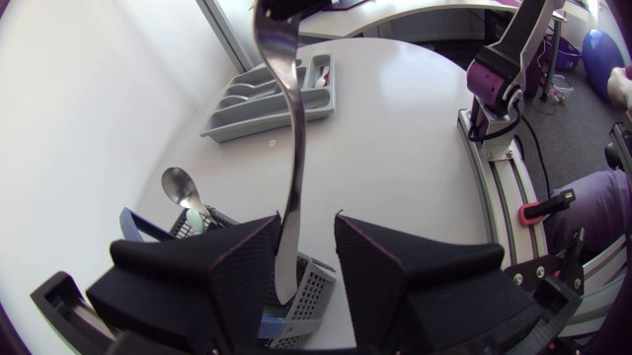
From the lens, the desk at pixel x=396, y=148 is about 0.375 m away.
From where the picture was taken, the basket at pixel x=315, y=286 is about 0.212 m away.
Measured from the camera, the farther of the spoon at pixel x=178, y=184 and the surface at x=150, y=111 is the surface at x=150, y=111.
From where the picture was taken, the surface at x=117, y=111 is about 0.531 m away.
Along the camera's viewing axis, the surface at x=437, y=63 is 0.480 m out.
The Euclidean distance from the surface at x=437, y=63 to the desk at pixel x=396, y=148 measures 0.321 m.
